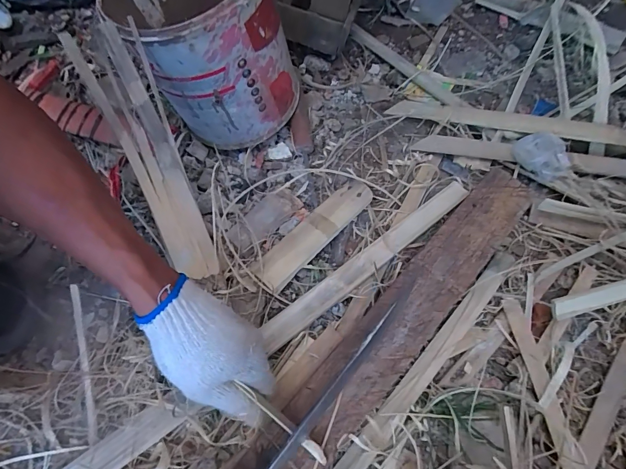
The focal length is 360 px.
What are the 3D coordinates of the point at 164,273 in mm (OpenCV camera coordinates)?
(-127, 33, 312)

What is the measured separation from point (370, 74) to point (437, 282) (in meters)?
0.39

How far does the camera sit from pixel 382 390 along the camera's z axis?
0.35 meters

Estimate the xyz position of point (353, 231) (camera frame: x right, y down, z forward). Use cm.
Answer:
(5.2, -0.4, 47.5)

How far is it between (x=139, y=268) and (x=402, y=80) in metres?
0.50

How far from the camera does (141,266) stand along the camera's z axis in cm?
29.1

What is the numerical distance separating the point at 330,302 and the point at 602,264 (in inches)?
13.15

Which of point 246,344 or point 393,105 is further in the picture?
point 393,105

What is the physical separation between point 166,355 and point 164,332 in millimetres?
20

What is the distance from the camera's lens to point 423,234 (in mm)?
466

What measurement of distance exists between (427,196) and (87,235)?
393 mm

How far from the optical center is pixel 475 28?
668 mm

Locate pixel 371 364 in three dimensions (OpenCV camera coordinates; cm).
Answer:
(5.7, 12.8, 35.8)

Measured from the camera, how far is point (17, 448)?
0.33 metres

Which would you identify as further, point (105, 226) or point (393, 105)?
point (393, 105)

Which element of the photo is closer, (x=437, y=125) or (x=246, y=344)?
(x=246, y=344)

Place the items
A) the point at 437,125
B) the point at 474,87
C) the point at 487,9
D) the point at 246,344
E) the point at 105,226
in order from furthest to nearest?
the point at 487,9 > the point at 474,87 > the point at 437,125 > the point at 246,344 > the point at 105,226

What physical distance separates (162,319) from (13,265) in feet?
0.92

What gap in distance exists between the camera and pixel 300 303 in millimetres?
410

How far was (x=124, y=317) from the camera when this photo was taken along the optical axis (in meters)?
0.42

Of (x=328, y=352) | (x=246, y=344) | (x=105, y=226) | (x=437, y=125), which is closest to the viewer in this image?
(x=105, y=226)

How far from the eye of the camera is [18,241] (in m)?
0.46

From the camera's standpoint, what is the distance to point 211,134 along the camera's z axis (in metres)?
0.50
